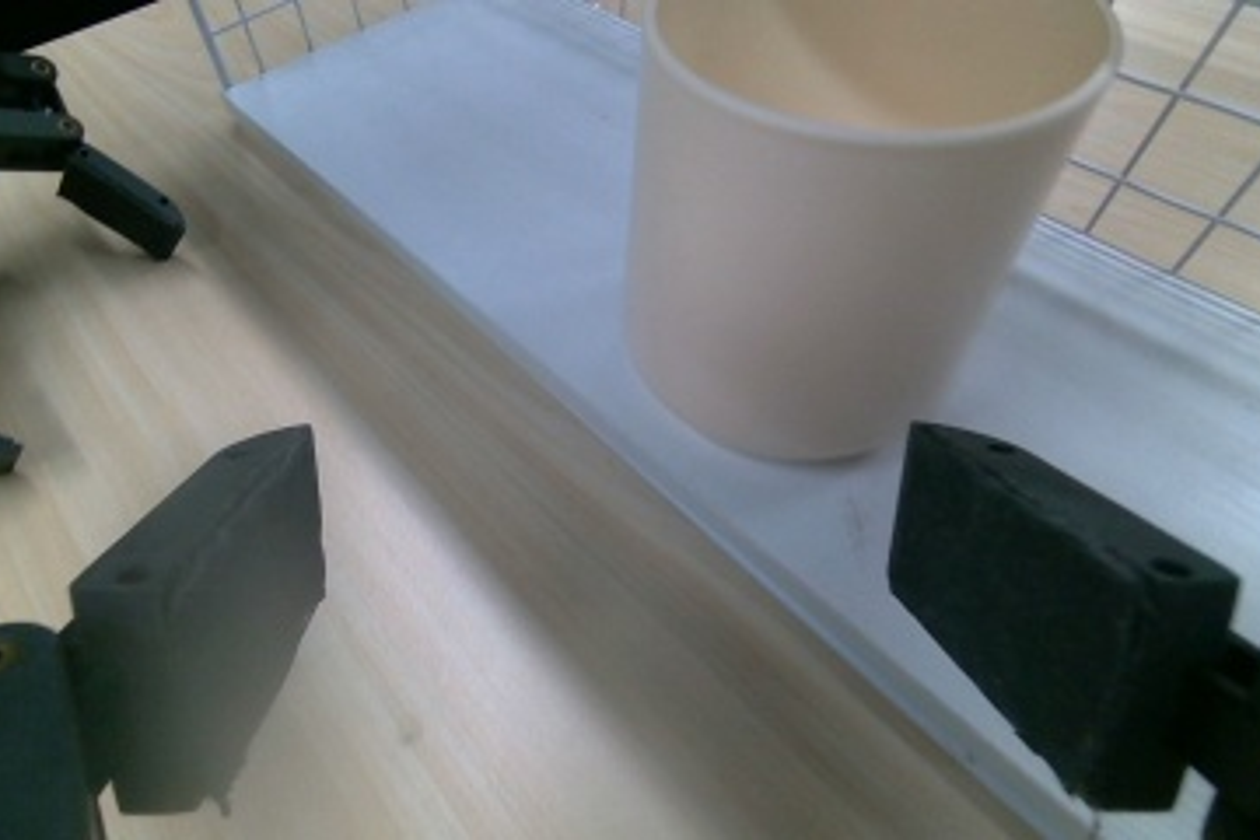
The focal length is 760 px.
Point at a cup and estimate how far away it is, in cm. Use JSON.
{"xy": [782, 159], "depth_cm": 12.2}
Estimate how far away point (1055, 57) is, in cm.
14.2
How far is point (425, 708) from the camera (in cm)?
17.1
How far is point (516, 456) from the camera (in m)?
0.211
